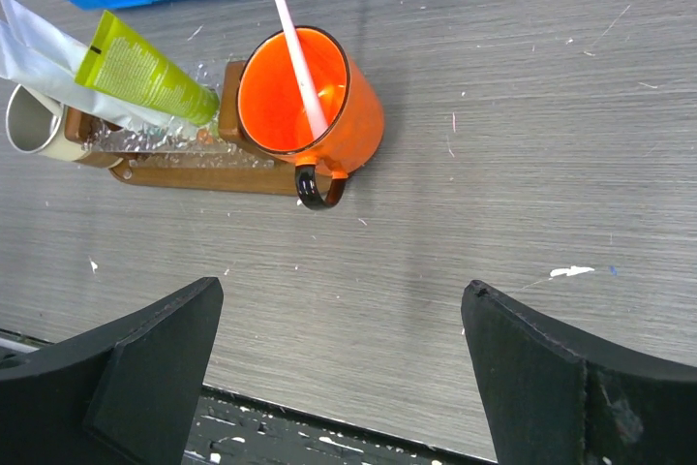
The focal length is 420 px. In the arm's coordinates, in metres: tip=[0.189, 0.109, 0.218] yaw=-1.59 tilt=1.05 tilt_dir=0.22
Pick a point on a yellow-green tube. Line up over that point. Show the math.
Yellow-green tube: at (127, 70)
Going straight down, the gripper lands at: (437, 290)
Gap right in the picture ~ -0.160 m
Gap up in the picture ~ 0.136 m
Picture right, in the arm's axes = (cos(yaw), sin(yaw)) = (cos(-1.59), sin(-1.59)) = (-0.019, -1.000)
Picture up, in the arm's axes = (-sin(yaw), cos(yaw)) = (1.000, -0.019)
Move = gap right * picture right + gap up * picture up = -0.160 * (-0.019, -1.000) + 0.136 * (1.000, -0.019) = (0.139, 0.157) m
Goal = tip + move = (0.189, 0.109) + (0.139, 0.157) = (0.328, 0.266) m
Distance to move = sqrt(0.139**2 + 0.157**2) = 0.210 m
Already lined up (within 0.02 m)? 0.210 >= 0.02, so no
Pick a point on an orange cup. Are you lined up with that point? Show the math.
Orange cup: at (273, 120)
Going straight down, the gripper lands at: (437, 290)
Gap right in the picture ~ -0.101 m
Gap up in the picture ~ 0.124 m
Picture right, in the arm's axes = (cos(yaw), sin(yaw)) = (cos(-1.59), sin(-1.59)) = (-0.019, -1.000)
Picture up, in the arm's axes = (-sin(yaw), cos(yaw)) = (1.000, -0.019)
Move = gap right * picture right + gap up * picture up = -0.101 * (-0.019, -1.000) + 0.124 * (1.000, -0.019) = (0.126, 0.099) m
Goal = tip + move = (0.189, 0.109) + (0.126, 0.099) = (0.315, 0.208) m
Distance to move = sqrt(0.126**2 + 0.099**2) = 0.160 m
Lined up (within 0.02 m)? 0.160 >= 0.02, so no
